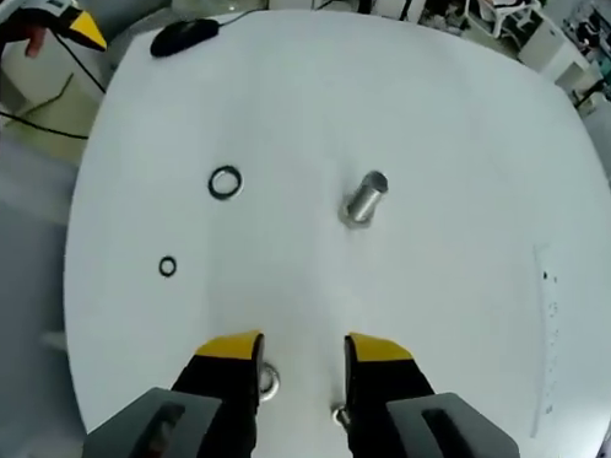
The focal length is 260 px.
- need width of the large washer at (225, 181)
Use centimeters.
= 3.3
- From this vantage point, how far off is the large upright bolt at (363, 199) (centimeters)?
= 18.3
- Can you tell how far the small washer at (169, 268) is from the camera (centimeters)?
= 20.9
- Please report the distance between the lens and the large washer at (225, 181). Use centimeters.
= 23.4
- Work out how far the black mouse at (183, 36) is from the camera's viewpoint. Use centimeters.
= 27.7
